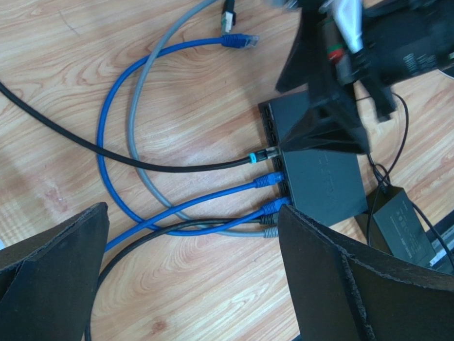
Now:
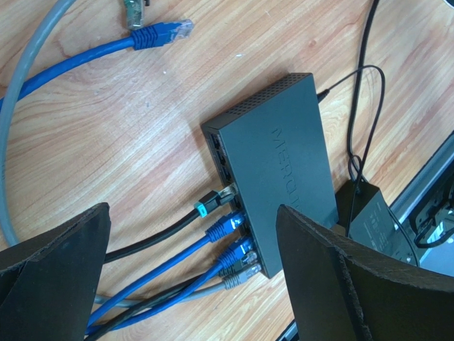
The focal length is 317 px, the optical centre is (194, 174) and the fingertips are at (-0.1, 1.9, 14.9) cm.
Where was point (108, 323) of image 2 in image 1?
[166, 228]
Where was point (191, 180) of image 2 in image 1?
[247, 141]
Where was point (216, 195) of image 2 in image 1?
[264, 150]
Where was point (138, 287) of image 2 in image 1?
[193, 204]
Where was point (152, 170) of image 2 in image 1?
[222, 125]
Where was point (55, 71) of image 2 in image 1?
[179, 46]
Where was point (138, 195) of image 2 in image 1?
[210, 139]
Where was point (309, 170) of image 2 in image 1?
[342, 168]
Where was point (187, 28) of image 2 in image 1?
[255, 39]
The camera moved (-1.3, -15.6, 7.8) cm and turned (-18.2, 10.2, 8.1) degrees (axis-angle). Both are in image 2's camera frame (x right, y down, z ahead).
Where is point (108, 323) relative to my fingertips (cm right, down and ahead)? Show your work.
Same point in image 1: (166, 228)
Lens distortion: small
Corrected for the turn = (166, 228) rotated by (18.2, -10.2, -8.1) degrees = (109, 134)
Parallax in y = 134 - 323 = -189 px
Pixels from centre = 134 - 174 = -40 px
Depth = (focal length × move down - pixels from centre × move ahead) / parallax = (317 × (-15.6) - (-40) × 7.8) / (-189) = (-4945.2 - (-312)) / (-189) = -4633.2 / (-189) = 24.5 cm
Right of the camera = (x - centre x) × depth / focal length = (108 - 194) × 24.5 / 317 = -6.6 cm
Down from the camera = (y - centre y) × depth / focal length = (323 - 174) × 24.5 / 317 = 11.5 cm
From the fingertips = (right, down, depth) - fingertips = (-6.6, 11.5, 24.5) - (-0.1, 1.9, 14.9) = (-6.5, 9.6, 9.6) cm
Between the fingers? no
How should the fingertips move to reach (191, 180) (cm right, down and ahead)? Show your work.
Same point in image 1: (247, 141)
Lens distortion: small
Corrected for the turn = (247, 141) rotated by (18.2, -10.2, -8.1) degrees = (179, 29)
Parallax in y = 29 - 180 = -151 px
Pixels from centre = 29 - 174 = -145 px
Depth = (focal length × move down - pixels from centre × move ahead) / parallax = (317 × (-15.6) - (-145) × 7.8) / (-151) = (-4945.2 - (-1131)) / (-151) = -3814.2 / (-151) = 25.3 cm
Right of the camera = (x - centre x) × depth / focal length = (191 - 194) × 25.3 / 317 = -0.2 cm
Down from the camera = (y - centre y) × depth / focal length = (180 - 174) × 25.3 / 317 = 0.5 cm
From the fingertips = (right, down, depth) - fingertips = (-0.2, 0.5, 25.3) - (-0.1, 1.9, 14.9) = (-0.1, -1.4, 10.4) cm
Between the fingers? no
